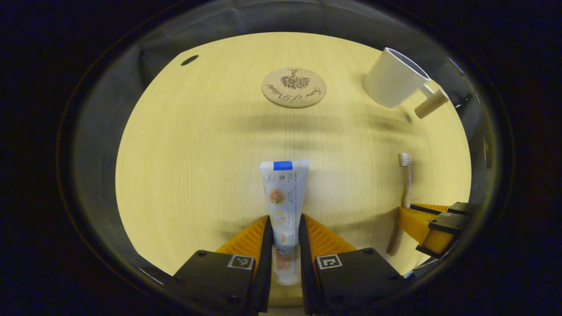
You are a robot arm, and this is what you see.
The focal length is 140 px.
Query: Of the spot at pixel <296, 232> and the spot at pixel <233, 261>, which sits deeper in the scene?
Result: spot at pixel <296, 232>
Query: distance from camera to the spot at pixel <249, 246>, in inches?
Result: 3.2
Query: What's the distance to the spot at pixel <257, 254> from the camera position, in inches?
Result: 2.8
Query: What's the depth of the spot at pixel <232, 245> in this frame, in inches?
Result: 3.1
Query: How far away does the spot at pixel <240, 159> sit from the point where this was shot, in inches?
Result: 5.8
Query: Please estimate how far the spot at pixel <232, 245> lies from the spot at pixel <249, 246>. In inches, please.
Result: 0.5
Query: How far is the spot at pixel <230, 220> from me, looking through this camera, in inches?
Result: 5.4
